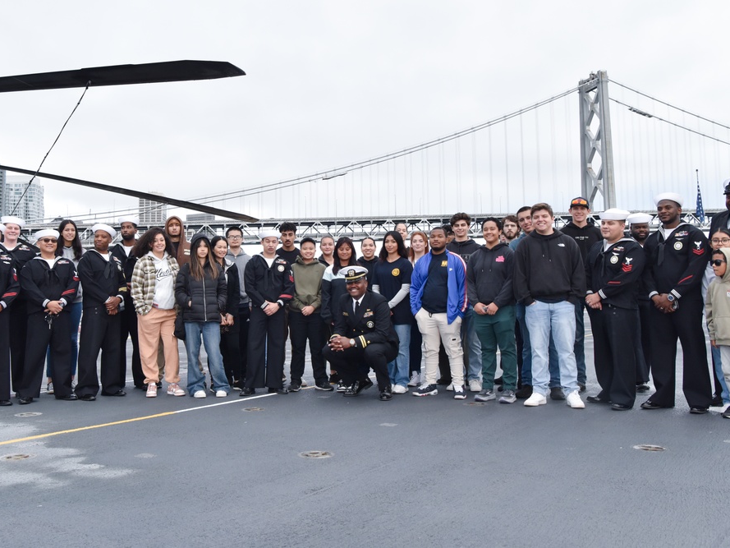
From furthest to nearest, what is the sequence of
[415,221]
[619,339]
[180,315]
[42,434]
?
[415,221] → [180,315] → [619,339] → [42,434]

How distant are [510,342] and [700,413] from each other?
1722mm

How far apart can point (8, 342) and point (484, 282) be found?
16.0 ft

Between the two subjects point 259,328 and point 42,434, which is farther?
point 259,328

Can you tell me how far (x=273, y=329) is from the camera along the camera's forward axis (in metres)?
6.65

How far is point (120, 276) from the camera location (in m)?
6.69

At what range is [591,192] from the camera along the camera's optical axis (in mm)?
46161

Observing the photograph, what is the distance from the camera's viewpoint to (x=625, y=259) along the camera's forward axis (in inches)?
217

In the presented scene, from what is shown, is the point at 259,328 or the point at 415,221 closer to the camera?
the point at 259,328

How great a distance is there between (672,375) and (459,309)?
6.74 ft

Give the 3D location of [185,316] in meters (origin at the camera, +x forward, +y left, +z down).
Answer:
(6.42, 1.90, 0.45)

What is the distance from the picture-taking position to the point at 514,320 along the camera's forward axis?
603cm

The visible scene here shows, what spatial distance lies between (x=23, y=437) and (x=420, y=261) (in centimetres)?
399

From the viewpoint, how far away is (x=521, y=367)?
643 cm

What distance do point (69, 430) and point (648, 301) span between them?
5.40 m

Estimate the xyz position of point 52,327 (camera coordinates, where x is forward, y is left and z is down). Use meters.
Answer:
(6.38, 3.30, 0.57)

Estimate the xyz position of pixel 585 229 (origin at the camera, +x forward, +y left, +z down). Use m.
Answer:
(6.66, -2.42, -0.49)

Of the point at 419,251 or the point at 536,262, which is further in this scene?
the point at 419,251

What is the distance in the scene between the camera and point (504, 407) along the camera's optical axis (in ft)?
18.1

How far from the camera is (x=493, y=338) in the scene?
6.14 meters

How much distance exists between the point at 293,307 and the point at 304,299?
0.54ft

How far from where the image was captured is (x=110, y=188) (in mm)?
4646

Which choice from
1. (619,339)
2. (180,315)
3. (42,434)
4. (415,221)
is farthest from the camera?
(415,221)
